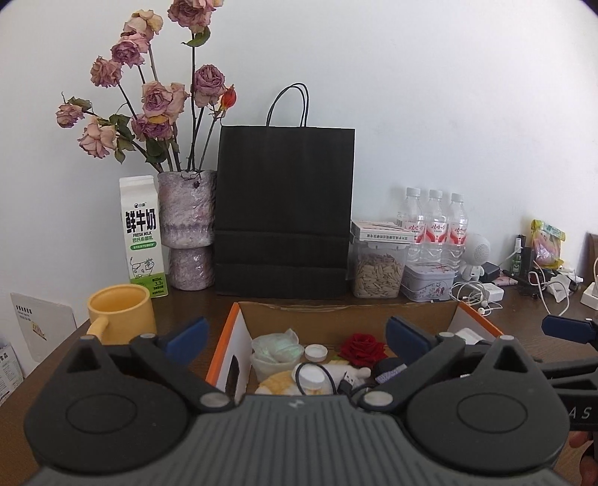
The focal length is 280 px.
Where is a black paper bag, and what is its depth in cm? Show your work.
Location: (286, 209)
Endpoints: (217, 186), (351, 194)
Size in the image = √((351 − 217)² + (194 − 186)²) = 134 px
Actual size ≈ 24.9 cm
Depth = focal length × actual size / size in the image = 280 × 24.9 / 134 = 52.0 cm
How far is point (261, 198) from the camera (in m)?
0.505
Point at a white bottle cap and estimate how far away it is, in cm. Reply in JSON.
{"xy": [315, 351], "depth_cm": 34.9}
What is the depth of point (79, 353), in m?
0.068
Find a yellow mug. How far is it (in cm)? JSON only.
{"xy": [120, 312], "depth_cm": 28.5}
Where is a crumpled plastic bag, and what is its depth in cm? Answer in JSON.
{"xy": [277, 350], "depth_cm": 28.4}
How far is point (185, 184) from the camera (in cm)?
47.7
